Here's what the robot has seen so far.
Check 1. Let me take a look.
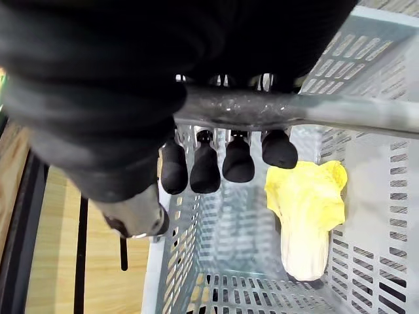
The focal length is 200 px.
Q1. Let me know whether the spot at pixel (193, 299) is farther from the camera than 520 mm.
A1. No

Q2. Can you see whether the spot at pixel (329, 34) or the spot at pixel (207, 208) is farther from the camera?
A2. The spot at pixel (207, 208)

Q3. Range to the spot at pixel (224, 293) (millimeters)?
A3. 278 mm

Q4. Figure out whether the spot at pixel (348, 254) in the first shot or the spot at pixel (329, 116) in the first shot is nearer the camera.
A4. The spot at pixel (329, 116) in the first shot

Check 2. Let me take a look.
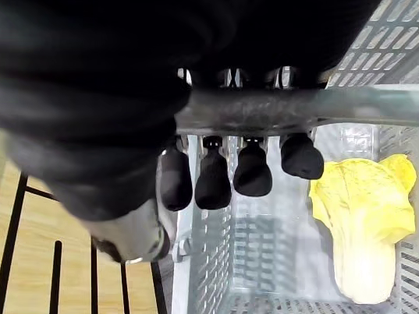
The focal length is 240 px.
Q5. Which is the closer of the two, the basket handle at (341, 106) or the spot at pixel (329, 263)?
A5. The basket handle at (341, 106)

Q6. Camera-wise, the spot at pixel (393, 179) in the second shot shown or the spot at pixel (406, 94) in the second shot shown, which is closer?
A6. The spot at pixel (406, 94) in the second shot shown

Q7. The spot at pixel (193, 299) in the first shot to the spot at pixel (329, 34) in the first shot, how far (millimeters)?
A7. 305 mm

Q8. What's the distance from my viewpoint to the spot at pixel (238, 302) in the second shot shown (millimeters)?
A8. 300 mm

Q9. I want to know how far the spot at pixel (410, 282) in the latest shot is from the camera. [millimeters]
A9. 252 mm

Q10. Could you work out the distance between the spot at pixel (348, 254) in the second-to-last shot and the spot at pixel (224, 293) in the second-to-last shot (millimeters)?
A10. 174 mm

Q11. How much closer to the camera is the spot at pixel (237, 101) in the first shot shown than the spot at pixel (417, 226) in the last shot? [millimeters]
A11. 159 mm

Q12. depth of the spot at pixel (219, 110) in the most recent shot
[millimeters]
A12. 96 mm

